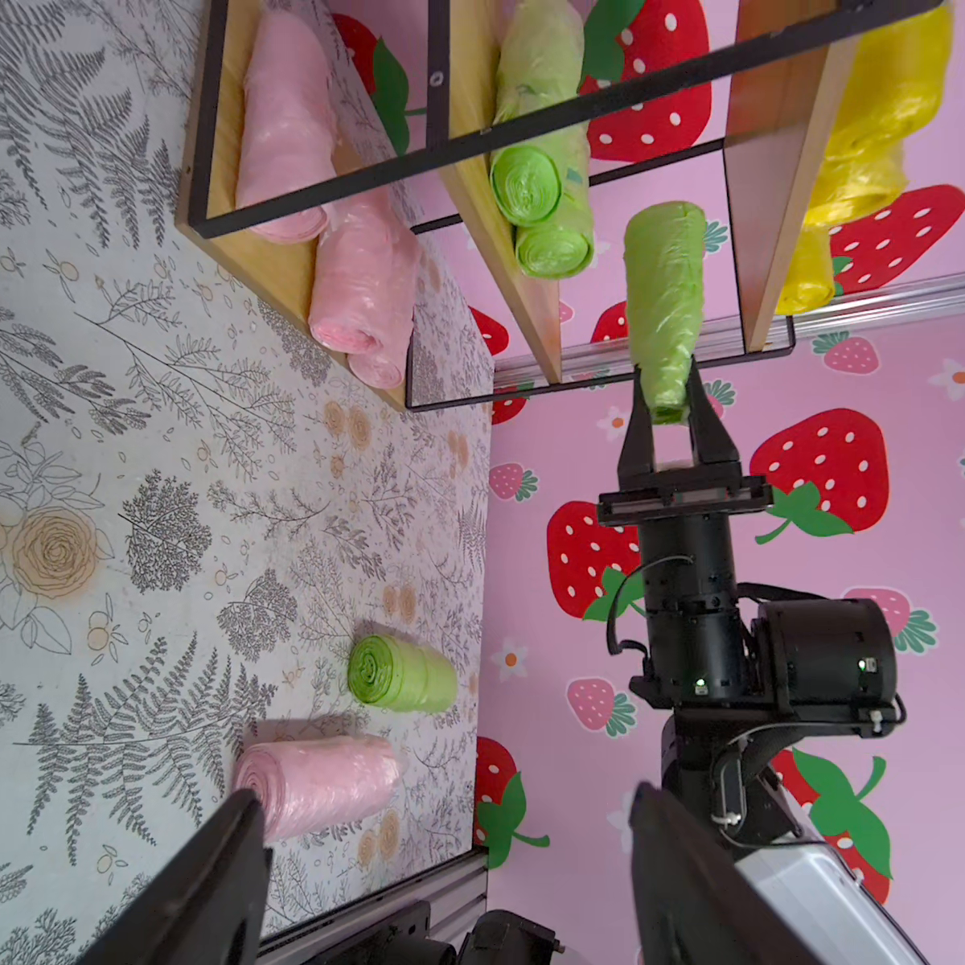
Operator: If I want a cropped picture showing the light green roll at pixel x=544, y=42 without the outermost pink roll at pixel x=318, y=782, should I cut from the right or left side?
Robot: left
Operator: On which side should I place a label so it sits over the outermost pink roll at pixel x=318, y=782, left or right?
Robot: left
